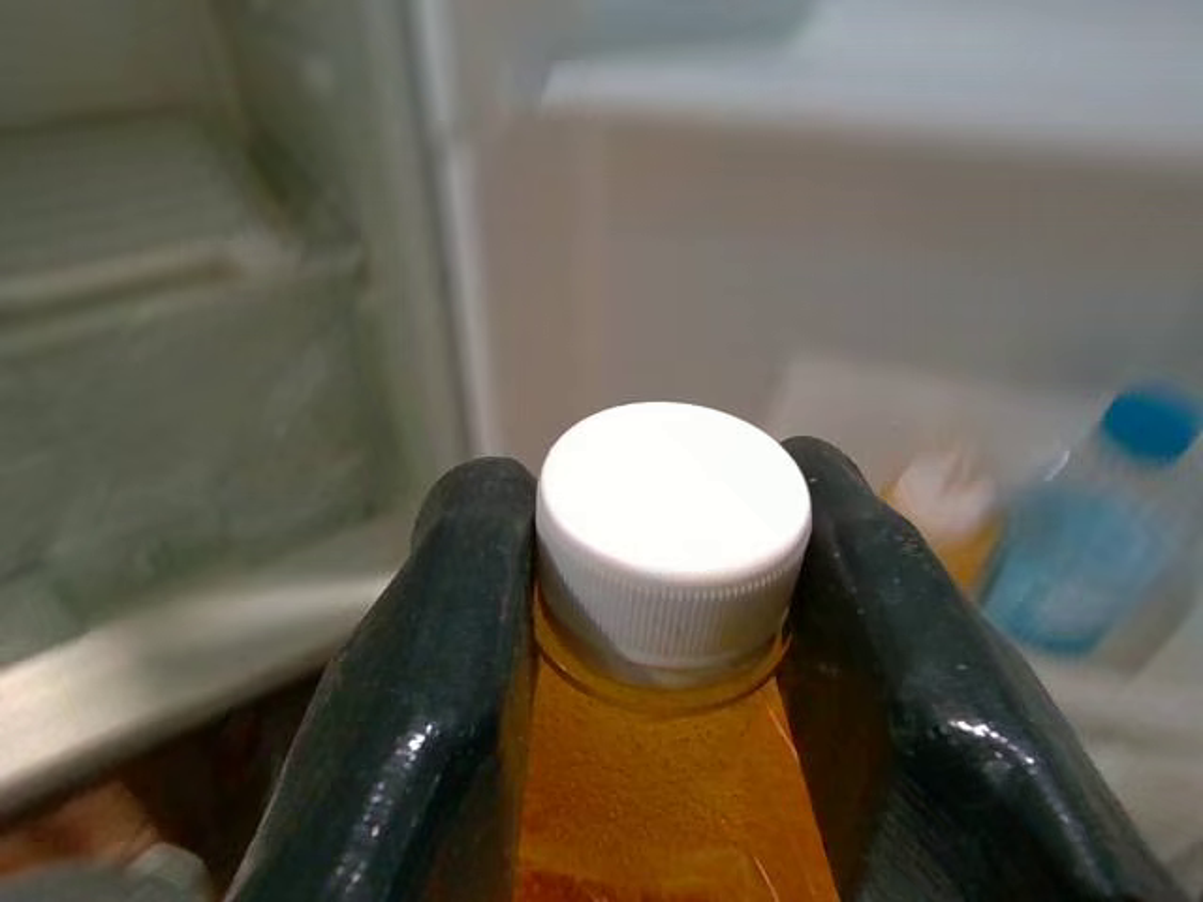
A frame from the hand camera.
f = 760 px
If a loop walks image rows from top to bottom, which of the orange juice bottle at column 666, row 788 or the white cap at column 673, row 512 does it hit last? the orange juice bottle
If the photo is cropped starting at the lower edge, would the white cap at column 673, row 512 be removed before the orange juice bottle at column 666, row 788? no
